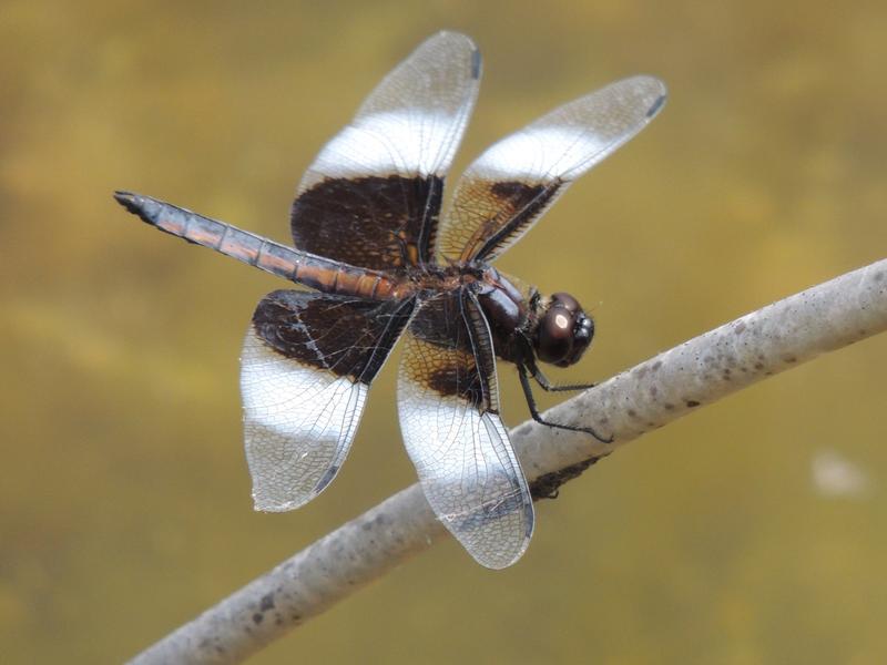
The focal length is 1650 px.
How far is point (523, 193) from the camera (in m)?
0.16
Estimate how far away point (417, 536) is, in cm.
15.0
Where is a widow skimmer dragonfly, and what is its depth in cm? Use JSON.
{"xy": [413, 289], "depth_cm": 15.7}
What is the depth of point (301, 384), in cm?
15.1
